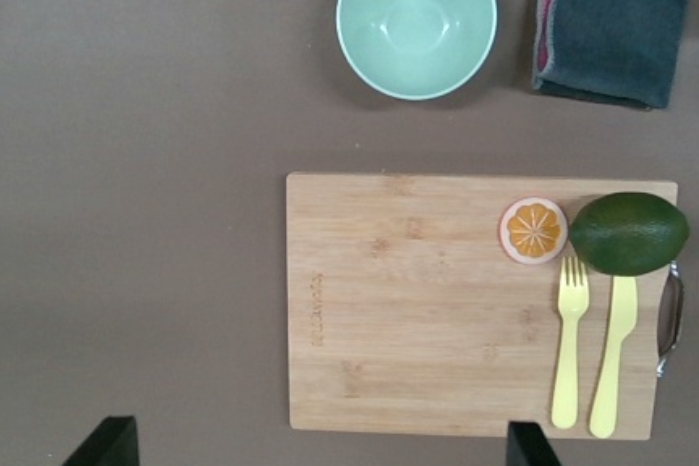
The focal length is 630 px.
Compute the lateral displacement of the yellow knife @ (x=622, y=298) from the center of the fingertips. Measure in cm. 23.4 cm right.
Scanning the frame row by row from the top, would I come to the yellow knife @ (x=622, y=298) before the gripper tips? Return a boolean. True.
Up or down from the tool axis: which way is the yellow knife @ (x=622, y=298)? Down.
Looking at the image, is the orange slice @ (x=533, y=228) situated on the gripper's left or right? Right.
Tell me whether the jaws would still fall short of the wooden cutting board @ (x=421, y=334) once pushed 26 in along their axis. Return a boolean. False
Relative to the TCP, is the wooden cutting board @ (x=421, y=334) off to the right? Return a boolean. True
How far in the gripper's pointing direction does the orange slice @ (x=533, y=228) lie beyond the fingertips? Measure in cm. 37.1 cm.
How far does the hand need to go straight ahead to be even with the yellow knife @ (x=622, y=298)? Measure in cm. 37.2 cm.
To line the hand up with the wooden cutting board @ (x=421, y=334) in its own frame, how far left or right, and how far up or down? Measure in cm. 6.1 cm right, then 9.9 cm down.
